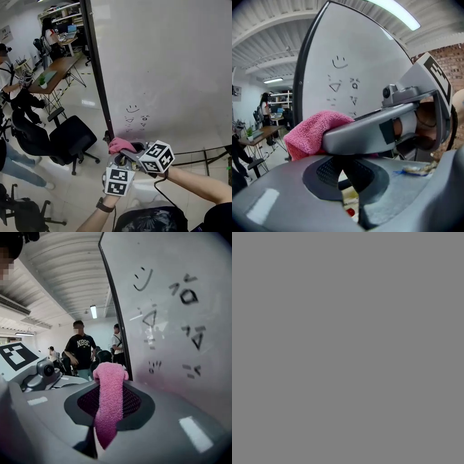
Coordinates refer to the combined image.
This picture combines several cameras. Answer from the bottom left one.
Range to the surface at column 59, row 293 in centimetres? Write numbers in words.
one hundred twenty-nine centimetres
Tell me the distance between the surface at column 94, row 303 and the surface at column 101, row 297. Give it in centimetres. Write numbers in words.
forty-seven centimetres
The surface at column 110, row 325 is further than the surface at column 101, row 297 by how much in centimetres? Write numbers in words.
one hundred seventy-two centimetres
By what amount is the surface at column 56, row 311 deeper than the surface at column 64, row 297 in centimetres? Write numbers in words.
fifty centimetres
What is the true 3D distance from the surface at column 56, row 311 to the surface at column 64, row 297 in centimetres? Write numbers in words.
ninety-four centimetres
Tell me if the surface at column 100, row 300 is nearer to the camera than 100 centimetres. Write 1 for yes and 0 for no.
0
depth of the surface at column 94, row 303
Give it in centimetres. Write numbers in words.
two hundred fifty-two centimetres
